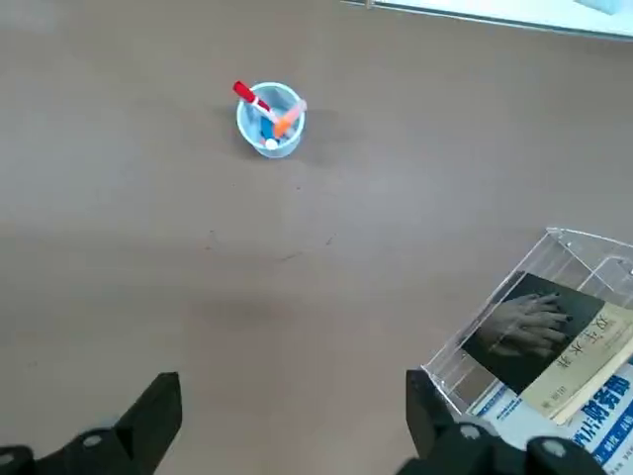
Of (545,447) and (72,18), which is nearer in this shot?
(545,447)

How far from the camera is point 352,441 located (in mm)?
638

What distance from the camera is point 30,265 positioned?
0.608 metres

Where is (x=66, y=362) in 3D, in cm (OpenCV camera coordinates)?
(-40.8, 20.1, 61.7)

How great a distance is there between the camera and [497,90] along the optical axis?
615mm

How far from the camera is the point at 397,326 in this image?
0.630 metres

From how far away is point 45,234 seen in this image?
60.7cm

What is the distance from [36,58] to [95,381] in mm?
521

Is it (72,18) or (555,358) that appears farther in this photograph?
(72,18)

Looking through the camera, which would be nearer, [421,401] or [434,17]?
[421,401]

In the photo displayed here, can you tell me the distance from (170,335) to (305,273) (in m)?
0.241

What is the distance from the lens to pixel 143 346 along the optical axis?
0.619m

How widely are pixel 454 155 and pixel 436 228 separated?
0.395 feet

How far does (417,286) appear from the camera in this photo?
0.628 meters

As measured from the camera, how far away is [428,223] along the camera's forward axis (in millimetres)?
623

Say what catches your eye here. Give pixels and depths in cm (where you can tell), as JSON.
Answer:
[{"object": "dark book", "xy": [525, 332], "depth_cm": 53.9}, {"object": "clear acrylic rack", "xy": [464, 371]}]

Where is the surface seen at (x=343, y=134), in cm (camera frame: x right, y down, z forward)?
(4.1, -16.8, 61.3)

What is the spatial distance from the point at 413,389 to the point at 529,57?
67.4 centimetres
